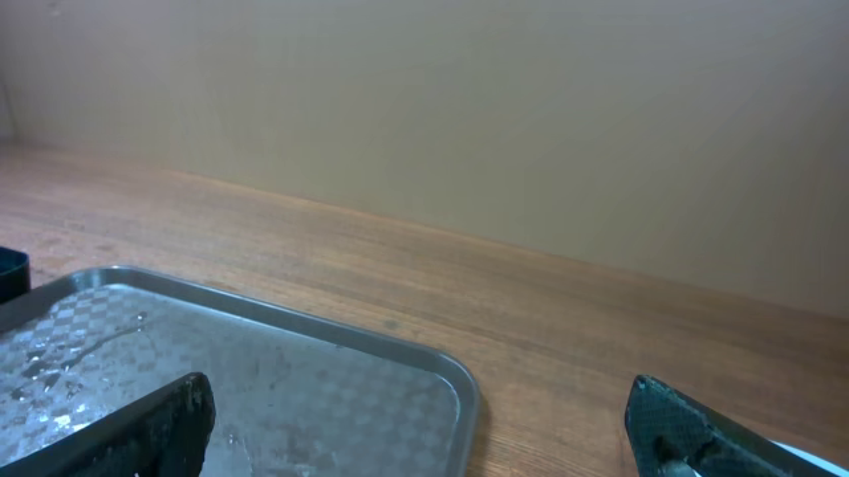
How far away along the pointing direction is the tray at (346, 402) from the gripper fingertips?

About 6.9in along the axis.

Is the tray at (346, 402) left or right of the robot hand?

Left!

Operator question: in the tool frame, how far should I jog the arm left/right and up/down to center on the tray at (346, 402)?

The gripper should go 2.3in left and 7.1in down.

